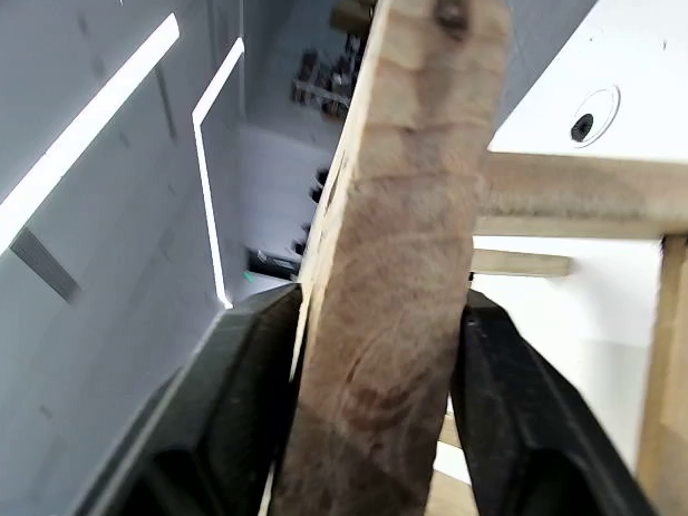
Judge whether point x=626, y=134 lies more than 10 centimetres away from the camera. (Y/N)
Y
Guess how far point x=436, y=235 is from the lens. (in cm) Roughly is fine.
roughly 7 centimetres
Compare the depth of point x=679, y=227 and point x=417, y=176; which is closer to the camera?
point x=417, y=176
If you stretched a string from point x=436, y=235 straight to point x=442, y=346, how long would it be, in cm? Roughly is fine.
roughly 2 centimetres
Range to point x=425, y=16, in cm? Roughly is fine.
roughly 8 centimetres
